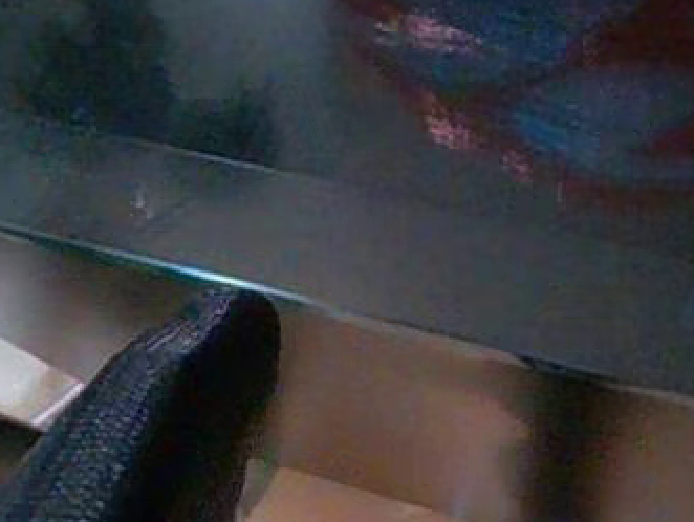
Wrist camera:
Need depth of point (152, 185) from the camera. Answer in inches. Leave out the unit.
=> 9.2
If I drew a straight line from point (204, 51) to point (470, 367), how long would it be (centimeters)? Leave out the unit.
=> 12.2
